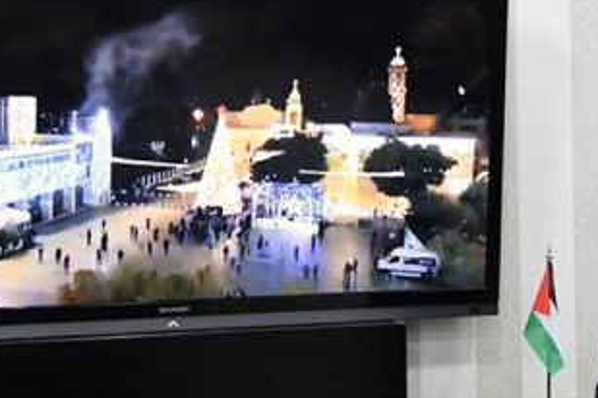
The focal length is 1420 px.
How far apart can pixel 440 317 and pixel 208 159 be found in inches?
29.5

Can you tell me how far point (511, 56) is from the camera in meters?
3.89

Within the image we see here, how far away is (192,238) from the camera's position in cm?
352

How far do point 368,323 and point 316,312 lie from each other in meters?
0.14

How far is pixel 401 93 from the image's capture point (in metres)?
3.64

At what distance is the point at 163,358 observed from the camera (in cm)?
347

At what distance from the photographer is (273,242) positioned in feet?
11.7

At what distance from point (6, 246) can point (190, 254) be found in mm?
441

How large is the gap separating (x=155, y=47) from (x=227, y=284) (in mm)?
614

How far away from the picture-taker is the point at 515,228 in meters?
3.90

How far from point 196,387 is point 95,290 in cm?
34

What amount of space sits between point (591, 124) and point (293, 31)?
3.13ft

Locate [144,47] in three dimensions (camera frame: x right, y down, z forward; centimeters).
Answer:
(-37, -37, 345)

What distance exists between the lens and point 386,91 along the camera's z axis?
11.9ft

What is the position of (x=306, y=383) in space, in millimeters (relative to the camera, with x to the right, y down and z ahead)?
(20, 465, 3587)

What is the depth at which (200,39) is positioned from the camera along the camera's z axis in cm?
348

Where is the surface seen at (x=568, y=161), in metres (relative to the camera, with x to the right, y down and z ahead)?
(0.75, -0.11, 3.94)

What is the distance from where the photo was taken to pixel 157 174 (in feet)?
11.4
